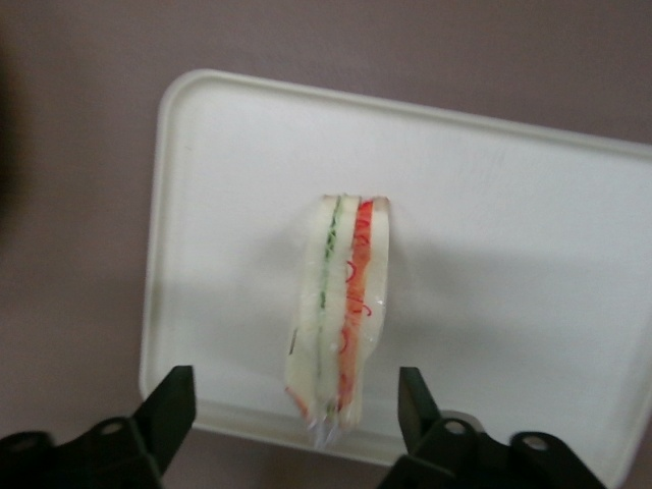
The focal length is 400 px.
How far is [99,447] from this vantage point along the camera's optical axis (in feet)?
0.326

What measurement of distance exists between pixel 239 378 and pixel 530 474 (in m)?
0.257

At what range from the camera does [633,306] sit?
0.925ft

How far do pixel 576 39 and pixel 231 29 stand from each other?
0.731ft

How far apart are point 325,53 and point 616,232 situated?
9.23 inches

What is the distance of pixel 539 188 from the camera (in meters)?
0.270

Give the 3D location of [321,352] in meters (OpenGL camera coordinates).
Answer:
(-0.004, -0.057, -0.218)

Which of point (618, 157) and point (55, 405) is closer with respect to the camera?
point (618, 157)

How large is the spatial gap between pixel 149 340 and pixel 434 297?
22.1 cm

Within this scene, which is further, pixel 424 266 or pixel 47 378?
pixel 47 378

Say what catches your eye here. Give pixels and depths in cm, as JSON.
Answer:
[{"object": "tray", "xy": [490, 234], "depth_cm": 27.8}, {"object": "sandwich", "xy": [339, 310], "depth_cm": 22.1}]

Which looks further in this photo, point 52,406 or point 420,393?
point 52,406

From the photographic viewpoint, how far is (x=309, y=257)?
9.56 inches

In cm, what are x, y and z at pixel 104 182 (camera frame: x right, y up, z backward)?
(-16.6, 5.0, -29.1)

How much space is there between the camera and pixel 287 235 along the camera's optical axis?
0.287 metres

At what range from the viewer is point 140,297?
0.307 m

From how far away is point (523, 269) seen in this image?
282 mm

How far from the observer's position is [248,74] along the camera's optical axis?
0.879 ft
